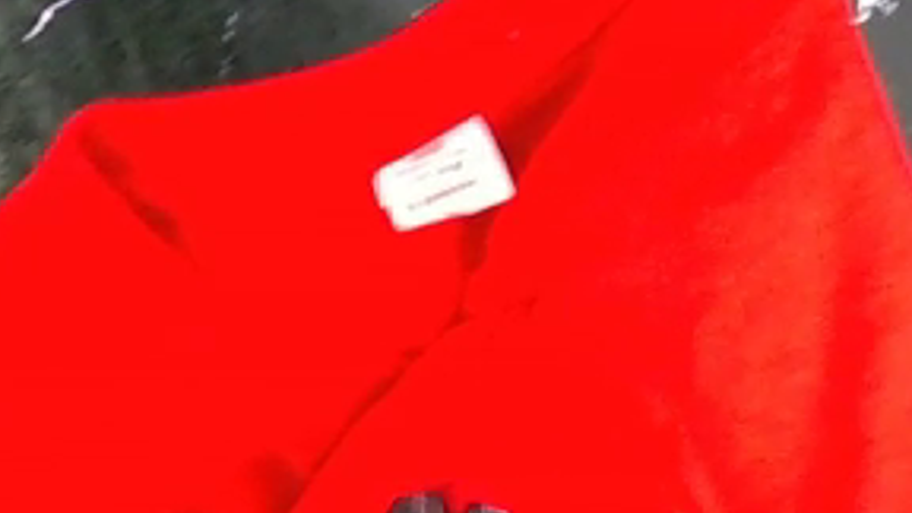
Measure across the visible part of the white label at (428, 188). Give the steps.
Physical size ≈ 3.0 cm
Edge pixels: (383, 211), (502, 152)
Size in the image = sqrt((502 - 383)^2 + (211 - 152)^2) = 133 px
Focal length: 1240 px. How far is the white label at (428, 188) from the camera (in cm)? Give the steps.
Depth = focal length * physical size / size in the image = 1240 * 3.0 / 133 = 28.0 cm
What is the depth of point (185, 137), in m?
0.263
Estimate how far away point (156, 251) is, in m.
0.264
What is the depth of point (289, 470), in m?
0.279
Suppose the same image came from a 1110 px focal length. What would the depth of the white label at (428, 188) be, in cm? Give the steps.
Depth = focal length * physical size / size in the image = 1110 * 3.0 / 133 = 25.0 cm
